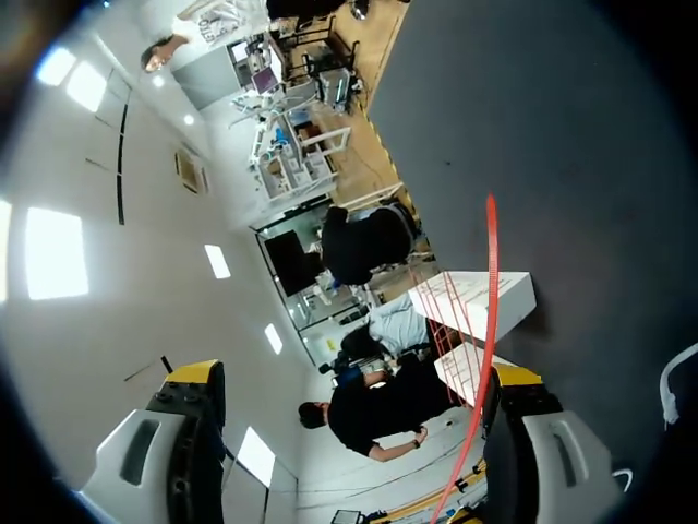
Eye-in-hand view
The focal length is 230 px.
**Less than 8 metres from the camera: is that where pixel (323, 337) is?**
Yes.

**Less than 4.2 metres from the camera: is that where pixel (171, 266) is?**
Yes.

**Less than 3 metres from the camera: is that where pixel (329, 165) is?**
No.

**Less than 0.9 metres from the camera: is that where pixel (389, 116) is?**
Yes.

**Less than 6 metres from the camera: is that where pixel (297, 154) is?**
Yes.

